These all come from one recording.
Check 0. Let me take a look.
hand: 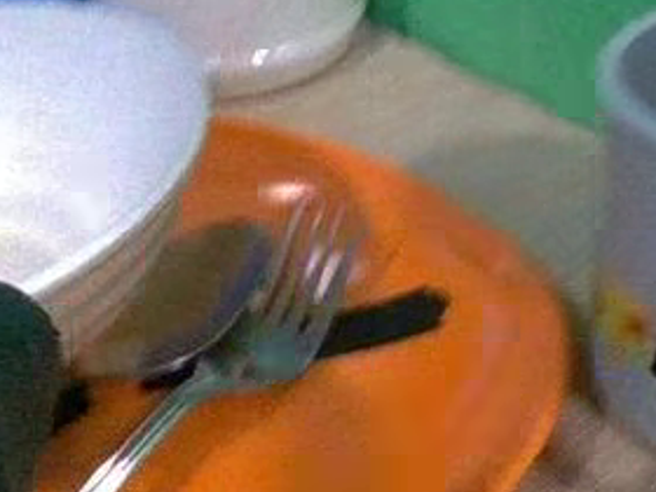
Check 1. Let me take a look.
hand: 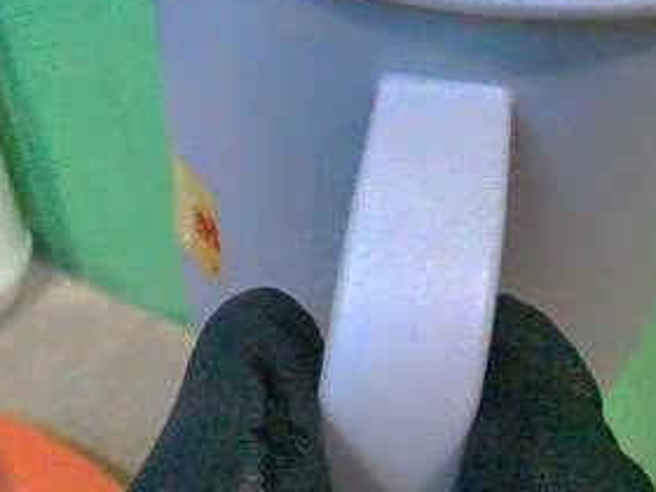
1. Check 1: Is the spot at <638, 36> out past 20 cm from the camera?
no
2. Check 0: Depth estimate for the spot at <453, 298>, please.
about 24.8 cm
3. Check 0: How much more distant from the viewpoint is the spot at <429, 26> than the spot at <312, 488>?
about 16.4 cm
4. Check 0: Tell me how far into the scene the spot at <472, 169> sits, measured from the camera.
about 31.1 cm
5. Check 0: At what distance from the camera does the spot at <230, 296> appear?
about 25.0 cm
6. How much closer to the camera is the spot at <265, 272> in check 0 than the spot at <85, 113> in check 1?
5.6 cm
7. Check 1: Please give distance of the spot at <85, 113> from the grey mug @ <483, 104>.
about 24.8 cm
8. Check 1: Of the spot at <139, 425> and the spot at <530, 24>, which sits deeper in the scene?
the spot at <139, 425>
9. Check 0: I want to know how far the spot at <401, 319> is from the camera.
about 24.5 cm
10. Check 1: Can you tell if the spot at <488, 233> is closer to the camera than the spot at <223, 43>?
yes
